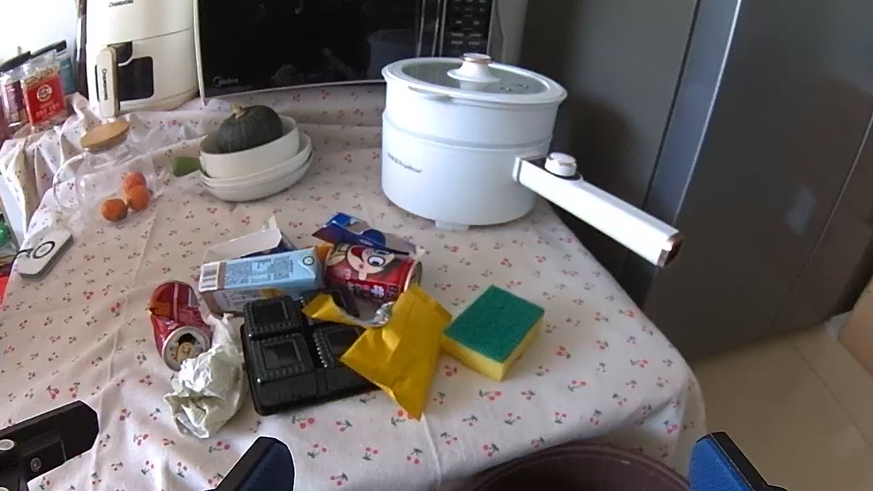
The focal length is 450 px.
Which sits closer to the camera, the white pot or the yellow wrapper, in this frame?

the yellow wrapper

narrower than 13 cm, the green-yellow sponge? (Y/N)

Y

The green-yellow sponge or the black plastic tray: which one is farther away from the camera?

the green-yellow sponge

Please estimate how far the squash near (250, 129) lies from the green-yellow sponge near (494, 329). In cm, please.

45.4 cm

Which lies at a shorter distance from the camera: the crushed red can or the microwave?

the crushed red can

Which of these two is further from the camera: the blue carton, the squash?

the squash

